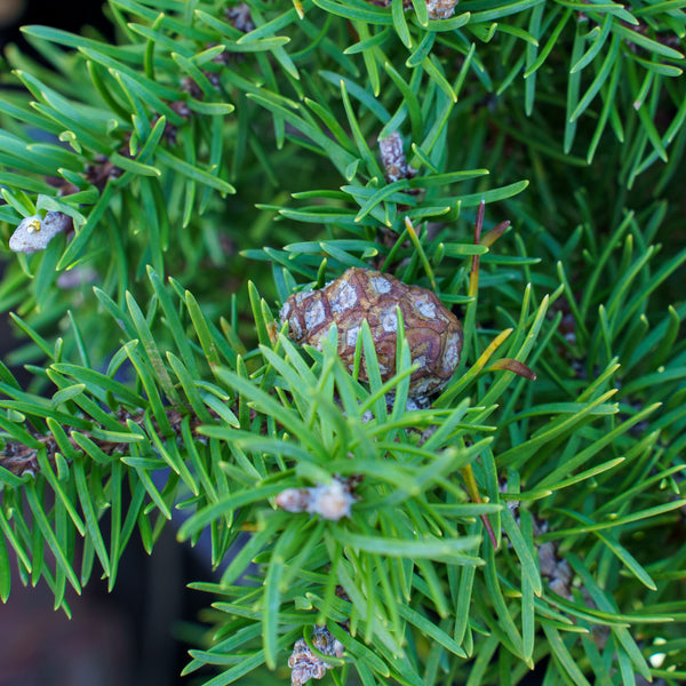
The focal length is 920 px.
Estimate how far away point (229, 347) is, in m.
0.192
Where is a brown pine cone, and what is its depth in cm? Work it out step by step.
Pixel: (383, 324)
Edge pixels: (292, 296), (461, 351)
Span in the image = sqrt((461 - 292)**2 + (351 - 296)**2) = 178 px
True span ~ 3.4 cm
Depth = focal length * true span / span in the image = 920 * 3.4 / 178 = 17.6 cm
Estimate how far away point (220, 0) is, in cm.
20.8
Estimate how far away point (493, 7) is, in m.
0.191
